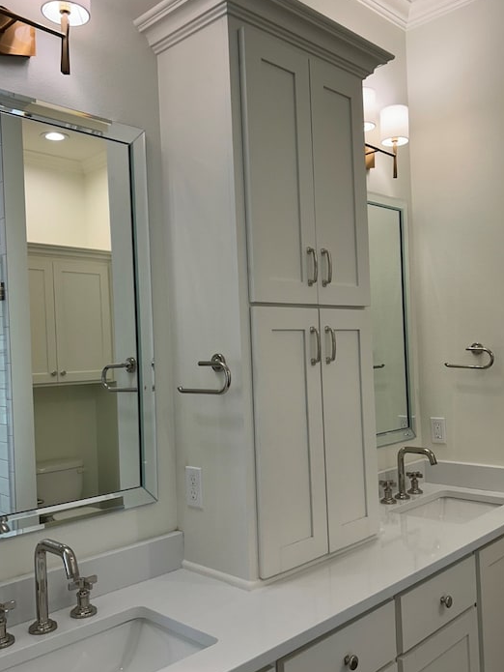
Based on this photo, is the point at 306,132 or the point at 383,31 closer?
the point at 306,132

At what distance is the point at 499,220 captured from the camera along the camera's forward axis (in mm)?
2584

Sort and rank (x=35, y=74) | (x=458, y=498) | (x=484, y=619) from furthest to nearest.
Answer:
(x=458, y=498) → (x=484, y=619) → (x=35, y=74)

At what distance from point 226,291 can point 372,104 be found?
132 cm

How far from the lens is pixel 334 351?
6.19 feet

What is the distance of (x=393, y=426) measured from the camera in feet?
8.86

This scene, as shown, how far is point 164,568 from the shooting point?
5.91 feet

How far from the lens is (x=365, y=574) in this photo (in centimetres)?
172

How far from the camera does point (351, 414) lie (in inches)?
77.9

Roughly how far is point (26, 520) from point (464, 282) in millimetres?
1955

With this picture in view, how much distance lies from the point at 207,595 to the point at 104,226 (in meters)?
0.99

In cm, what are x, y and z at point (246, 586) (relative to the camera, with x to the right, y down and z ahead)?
(-1, 64, 165)

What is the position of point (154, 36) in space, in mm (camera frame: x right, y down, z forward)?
(-280, -855, 1855)

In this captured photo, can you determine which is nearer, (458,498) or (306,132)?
(306,132)

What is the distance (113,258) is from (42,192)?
0.25 m

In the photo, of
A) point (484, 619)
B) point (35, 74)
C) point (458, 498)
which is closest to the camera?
point (35, 74)

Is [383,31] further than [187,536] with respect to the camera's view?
Yes

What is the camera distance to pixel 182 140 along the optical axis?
6.00 ft

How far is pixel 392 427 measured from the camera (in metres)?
2.70

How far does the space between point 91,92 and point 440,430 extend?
194 centimetres

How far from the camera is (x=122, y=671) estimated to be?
1.48 m

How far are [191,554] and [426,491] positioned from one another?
4.02ft

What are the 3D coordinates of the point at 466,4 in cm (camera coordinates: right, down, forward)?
(89, -137, 267)
